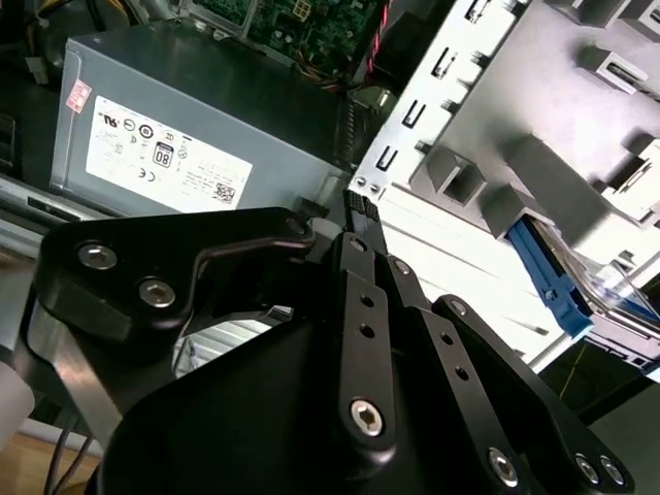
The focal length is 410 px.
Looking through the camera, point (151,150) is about 200 mm away.
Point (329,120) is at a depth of 252 mm.
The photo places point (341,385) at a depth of 67 mm.
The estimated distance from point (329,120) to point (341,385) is 210 mm.
